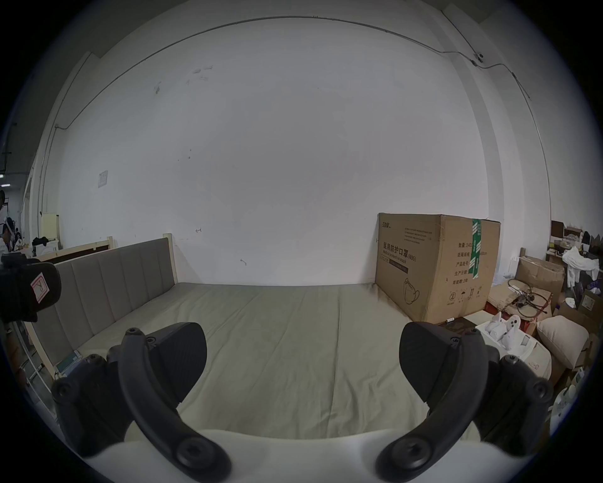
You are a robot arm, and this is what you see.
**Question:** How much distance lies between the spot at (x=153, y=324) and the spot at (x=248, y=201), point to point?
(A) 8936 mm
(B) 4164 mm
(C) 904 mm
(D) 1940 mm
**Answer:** C

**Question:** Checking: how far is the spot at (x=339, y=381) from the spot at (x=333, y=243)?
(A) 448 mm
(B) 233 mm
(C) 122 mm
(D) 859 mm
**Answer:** D

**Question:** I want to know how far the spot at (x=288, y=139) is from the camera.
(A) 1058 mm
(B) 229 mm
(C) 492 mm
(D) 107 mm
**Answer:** A

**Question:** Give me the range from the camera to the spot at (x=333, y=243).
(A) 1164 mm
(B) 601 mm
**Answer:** A

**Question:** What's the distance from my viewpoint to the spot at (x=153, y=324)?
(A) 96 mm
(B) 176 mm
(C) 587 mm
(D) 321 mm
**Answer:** C

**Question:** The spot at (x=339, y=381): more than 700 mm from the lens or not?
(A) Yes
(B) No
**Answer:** B

